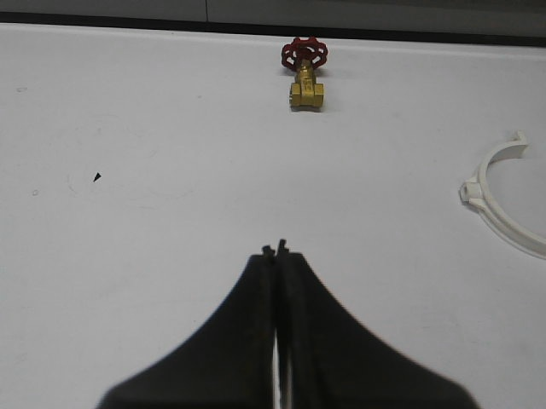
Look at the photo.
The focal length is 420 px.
### Find the distance between the spot at <218, 195> and the camera. (in mm) Answer in JSON.
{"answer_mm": 376}

### Can you tell how far the spot at <81, 285> is from the camera, in mm? Answer in JSON.
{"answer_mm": 319}

### Estimate depth: the spot at <269, 393>. (in mm) Answer in JSON.
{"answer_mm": 68}

### How far away does the spot at <54, 345> sit from the point where this was shot, in mm? Answer in JSON.
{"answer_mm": 292}

### Okay, the spot at <93, 370> versus the spot at <1, 254>: which one's closer to the camera? Answer in JSON.
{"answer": "spot at <93, 370>"}

### The spot at <363, 50> — depth, in mm? Answer in JSON.
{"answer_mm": 516}

### How far apart are the spot at <81, 285> and the spot at <93, 370> in real space, point to point, in mm? Answer in JSON.
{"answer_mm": 65}

### how far away is the spot at <269, 393> from the spot at <1, 254>
(in mm) Answer in JSON.
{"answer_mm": 339}

